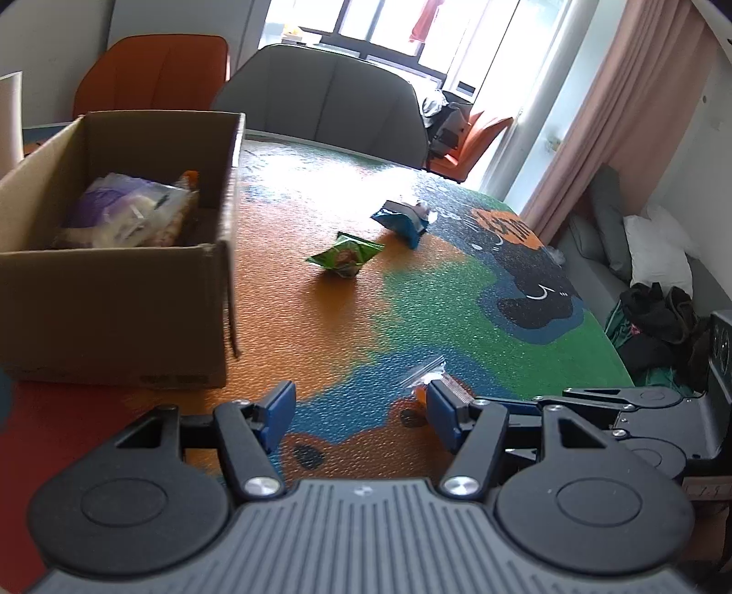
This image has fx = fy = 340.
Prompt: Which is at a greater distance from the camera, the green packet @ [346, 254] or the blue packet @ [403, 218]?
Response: the blue packet

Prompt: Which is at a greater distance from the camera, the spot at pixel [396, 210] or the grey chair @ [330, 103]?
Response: the grey chair @ [330, 103]

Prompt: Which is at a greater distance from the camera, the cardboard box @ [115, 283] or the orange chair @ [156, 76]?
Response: the orange chair

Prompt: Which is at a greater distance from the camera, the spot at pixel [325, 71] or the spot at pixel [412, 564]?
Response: the spot at pixel [325, 71]

